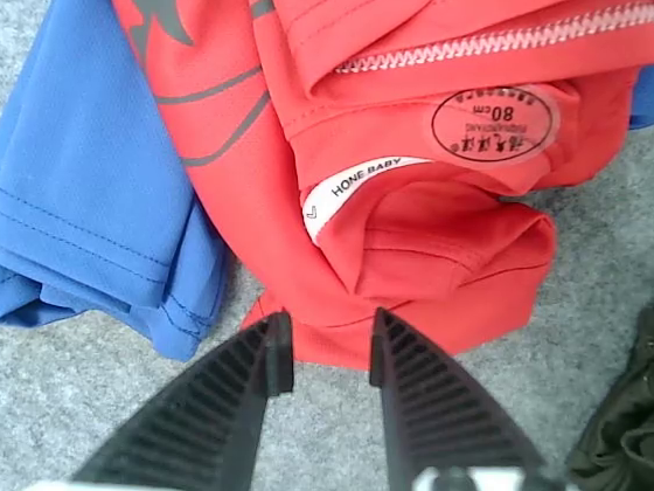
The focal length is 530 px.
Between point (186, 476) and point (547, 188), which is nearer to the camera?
point (186, 476)

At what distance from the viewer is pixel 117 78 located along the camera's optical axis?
15.2cm

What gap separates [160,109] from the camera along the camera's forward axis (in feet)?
0.485

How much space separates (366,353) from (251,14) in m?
0.112

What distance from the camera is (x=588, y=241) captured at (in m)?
0.198

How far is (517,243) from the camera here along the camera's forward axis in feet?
0.581

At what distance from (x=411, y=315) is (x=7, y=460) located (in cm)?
15.7

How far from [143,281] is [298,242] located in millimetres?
50

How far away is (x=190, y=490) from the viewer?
7.8cm

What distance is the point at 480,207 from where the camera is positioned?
176 millimetres

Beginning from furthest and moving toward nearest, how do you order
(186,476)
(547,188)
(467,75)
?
(547,188)
(467,75)
(186,476)

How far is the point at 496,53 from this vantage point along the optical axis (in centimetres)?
13.5

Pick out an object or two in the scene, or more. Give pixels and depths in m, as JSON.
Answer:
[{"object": "rumpled red shirt", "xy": [419, 216], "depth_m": 0.170}, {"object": "blue shirt", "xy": [92, 171], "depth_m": 0.155}]

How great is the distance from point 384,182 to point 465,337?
64 mm

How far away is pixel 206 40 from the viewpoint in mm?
137

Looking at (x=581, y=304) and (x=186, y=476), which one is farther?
(x=581, y=304)

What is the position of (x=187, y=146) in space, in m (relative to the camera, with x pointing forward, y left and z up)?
(0.148, 0.039, 0.028)

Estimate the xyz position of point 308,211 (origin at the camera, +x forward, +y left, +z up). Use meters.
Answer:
(0.152, 0.005, 0.010)
